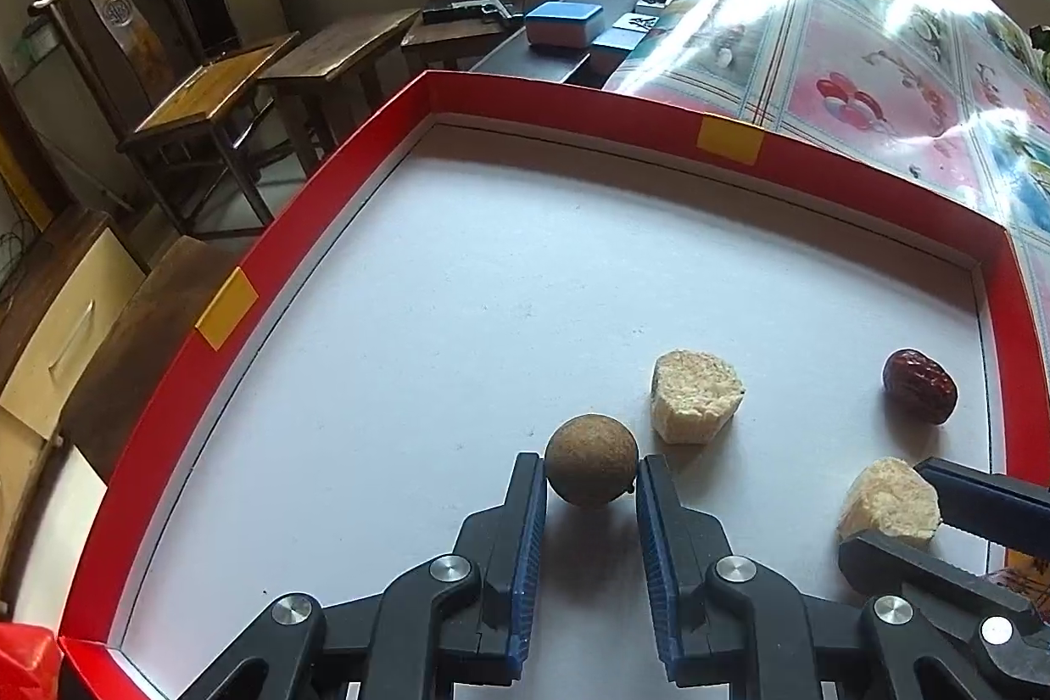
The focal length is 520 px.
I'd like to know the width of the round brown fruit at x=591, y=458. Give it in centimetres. 2.1 centimetres.
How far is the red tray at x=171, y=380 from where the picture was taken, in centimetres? 12.0 centimetres.
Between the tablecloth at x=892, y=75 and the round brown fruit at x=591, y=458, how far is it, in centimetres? 31.5 centimetres.
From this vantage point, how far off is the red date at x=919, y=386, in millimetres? 137 millimetres.
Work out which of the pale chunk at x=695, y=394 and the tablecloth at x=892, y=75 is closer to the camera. The pale chunk.
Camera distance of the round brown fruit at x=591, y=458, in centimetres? 11.2 centimetres.
